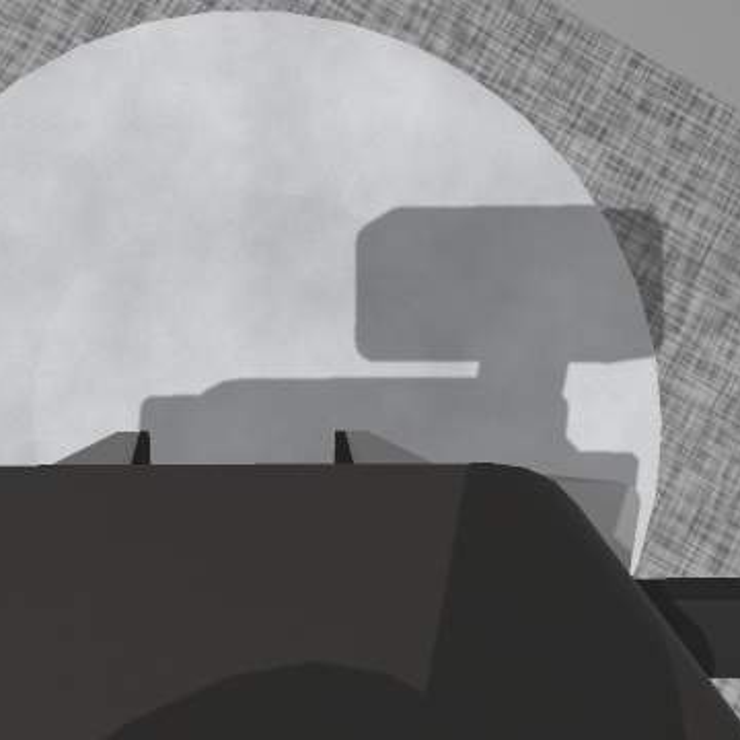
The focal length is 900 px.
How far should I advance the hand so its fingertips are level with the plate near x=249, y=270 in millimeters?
132
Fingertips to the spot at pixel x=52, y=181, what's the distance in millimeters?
148
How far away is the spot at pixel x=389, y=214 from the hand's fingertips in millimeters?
150
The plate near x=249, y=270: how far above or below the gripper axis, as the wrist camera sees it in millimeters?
up: 4
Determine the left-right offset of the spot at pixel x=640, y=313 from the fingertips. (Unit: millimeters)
right: 123
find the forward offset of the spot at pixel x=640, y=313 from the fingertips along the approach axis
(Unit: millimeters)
115
